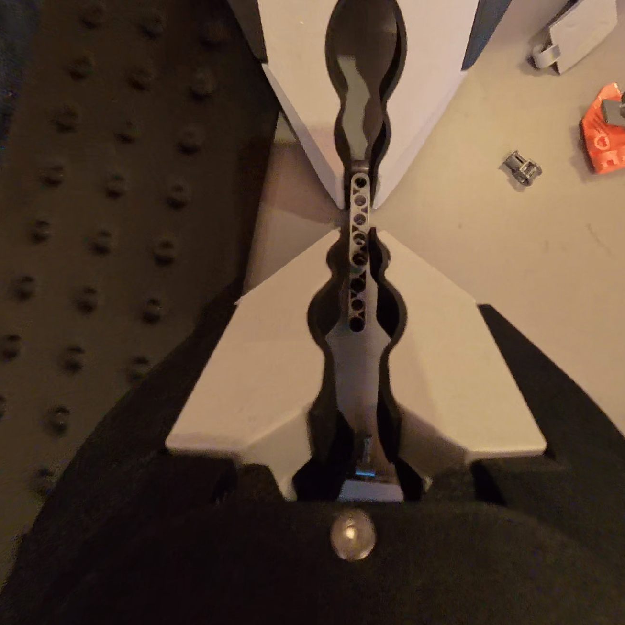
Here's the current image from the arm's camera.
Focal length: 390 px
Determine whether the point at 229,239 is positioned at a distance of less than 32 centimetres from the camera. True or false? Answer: true
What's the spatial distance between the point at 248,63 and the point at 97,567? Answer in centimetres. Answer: around 16.1 centimetres
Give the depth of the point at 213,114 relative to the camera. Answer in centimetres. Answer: around 14.9 centimetres
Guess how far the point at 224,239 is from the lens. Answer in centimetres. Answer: around 15.3 centimetres
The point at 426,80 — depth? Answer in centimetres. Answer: around 11.0 centimetres
